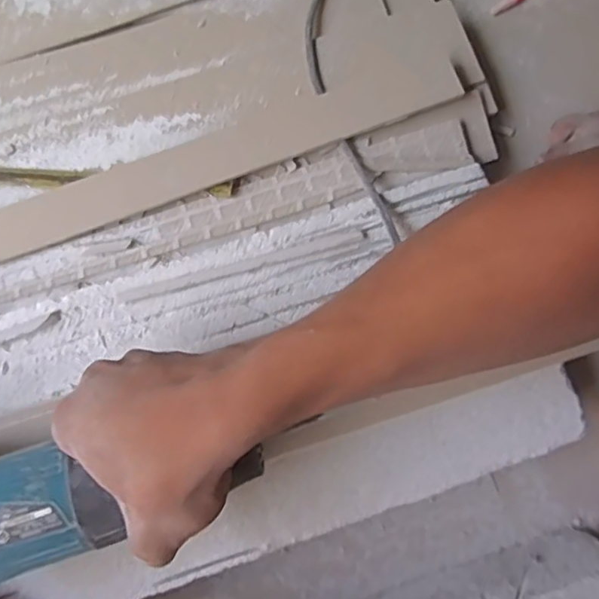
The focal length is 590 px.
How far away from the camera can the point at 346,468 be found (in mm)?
426

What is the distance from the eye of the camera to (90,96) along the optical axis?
44.7cm

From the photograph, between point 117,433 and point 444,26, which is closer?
point 117,433

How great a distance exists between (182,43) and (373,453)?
34.3 centimetres

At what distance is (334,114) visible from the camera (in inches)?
17.53

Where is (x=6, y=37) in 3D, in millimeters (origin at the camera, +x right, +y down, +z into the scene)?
(-251, -222, 456)

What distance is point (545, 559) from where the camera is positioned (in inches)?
18.70

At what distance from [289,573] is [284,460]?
12.4 centimetres

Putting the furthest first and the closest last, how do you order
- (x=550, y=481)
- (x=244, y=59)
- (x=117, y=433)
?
(x=550, y=481), (x=244, y=59), (x=117, y=433)

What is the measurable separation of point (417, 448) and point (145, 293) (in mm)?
212

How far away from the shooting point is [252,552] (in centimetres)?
42.3

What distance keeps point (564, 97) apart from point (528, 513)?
0.34 metres

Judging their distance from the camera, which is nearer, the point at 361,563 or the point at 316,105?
the point at 316,105

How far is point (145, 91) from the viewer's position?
1.477ft

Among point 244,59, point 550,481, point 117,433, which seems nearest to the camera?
point 117,433

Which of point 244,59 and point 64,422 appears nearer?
point 64,422

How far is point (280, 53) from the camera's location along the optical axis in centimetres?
45.2

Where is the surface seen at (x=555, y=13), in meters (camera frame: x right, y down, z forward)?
(0.232, -0.260, 0.516)

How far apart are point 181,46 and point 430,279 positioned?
311mm

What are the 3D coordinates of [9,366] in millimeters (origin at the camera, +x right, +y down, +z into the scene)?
(-199, 44, 407)

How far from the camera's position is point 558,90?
1.709ft

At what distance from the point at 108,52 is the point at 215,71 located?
91mm

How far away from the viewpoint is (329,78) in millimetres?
451
